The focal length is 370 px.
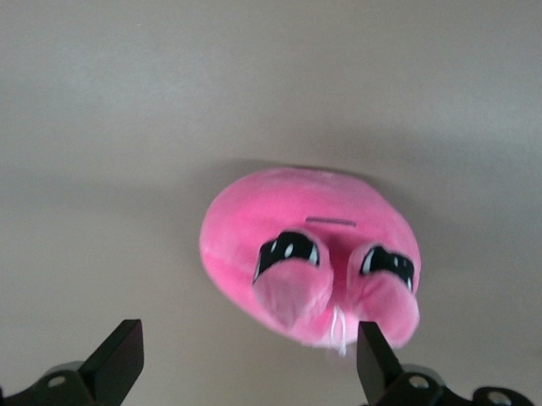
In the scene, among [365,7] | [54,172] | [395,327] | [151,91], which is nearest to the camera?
[395,327]

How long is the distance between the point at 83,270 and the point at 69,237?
4.0 cm

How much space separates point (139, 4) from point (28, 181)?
0.215 m

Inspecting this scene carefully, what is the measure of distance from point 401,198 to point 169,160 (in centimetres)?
24.1

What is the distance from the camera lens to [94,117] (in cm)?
36.4

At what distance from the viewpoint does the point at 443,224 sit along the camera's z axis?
378mm

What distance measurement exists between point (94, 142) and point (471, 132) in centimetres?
37.7

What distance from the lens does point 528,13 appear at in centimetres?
32.8

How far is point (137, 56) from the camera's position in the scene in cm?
34.9

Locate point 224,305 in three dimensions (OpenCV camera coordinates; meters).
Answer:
(-0.053, 0.115, 0.410)

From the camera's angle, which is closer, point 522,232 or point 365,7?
point 365,7

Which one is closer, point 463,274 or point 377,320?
point 377,320

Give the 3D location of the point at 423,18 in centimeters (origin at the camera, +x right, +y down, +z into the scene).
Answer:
(14.0, -17.0, 33.2)

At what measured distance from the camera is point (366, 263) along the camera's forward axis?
263 mm

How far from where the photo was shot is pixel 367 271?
26.0cm

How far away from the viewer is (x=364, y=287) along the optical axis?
0.254 m

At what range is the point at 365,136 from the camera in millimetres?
360

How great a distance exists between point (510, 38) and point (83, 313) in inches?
20.78

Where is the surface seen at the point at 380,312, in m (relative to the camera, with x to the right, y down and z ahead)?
(0.074, 0.074, 0.245)

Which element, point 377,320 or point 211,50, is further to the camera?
point 211,50

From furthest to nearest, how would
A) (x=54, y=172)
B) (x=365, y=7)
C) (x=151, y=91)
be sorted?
1. (x=54, y=172)
2. (x=151, y=91)
3. (x=365, y=7)

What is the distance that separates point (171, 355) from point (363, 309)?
0.904 ft

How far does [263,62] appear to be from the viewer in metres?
0.346
